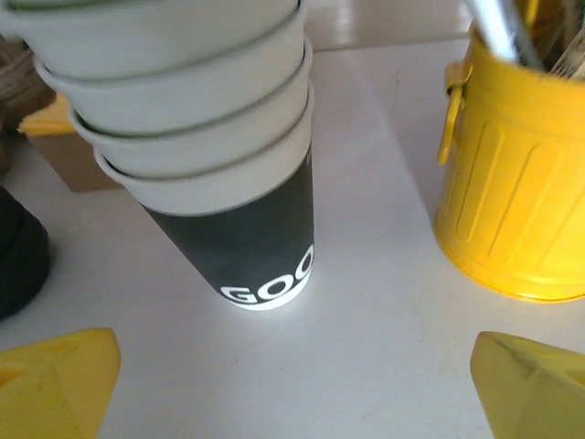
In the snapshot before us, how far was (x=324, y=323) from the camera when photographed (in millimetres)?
189

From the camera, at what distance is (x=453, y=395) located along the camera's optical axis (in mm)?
157

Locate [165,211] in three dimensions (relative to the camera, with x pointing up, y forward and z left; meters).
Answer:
(0.003, 0.134, 0.047)

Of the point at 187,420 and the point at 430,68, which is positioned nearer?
the point at 187,420

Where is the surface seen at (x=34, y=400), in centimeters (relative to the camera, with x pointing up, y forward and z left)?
(-3.3, 6.6, 4.7)

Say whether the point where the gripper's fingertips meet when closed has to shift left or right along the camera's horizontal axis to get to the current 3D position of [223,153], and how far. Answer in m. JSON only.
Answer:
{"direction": "left", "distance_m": 0.023}

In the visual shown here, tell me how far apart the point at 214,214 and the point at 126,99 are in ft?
0.165

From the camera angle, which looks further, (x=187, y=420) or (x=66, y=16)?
(x=187, y=420)

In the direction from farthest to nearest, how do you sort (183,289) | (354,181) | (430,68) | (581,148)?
1. (430,68)
2. (354,181)
3. (183,289)
4. (581,148)

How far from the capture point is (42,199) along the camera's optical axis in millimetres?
302

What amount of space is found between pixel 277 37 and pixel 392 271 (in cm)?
14.4

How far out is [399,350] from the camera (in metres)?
0.173

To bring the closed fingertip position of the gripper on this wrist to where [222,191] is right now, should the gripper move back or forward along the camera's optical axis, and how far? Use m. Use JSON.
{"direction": "forward", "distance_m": 0.030}

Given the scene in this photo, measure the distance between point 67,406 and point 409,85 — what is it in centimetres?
34.2

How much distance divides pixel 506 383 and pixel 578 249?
101mm

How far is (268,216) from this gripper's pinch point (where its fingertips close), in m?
0.061

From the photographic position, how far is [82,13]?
0.259 feet

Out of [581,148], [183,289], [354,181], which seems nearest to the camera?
[581,148]

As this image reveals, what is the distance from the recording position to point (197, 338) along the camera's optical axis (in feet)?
0.638

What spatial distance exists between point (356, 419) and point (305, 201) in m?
0.098

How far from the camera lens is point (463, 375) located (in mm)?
161

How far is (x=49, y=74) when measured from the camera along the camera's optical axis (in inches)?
3.92

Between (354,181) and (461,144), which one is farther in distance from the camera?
(354,181)

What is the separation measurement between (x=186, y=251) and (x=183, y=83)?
0.284 feet

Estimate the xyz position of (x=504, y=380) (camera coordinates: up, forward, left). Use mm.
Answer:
(-37, 81, -49)

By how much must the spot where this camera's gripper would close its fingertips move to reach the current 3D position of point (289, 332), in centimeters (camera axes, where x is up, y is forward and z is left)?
(-2.6, 9.5, 0.2)

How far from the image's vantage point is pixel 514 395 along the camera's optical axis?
78 mm
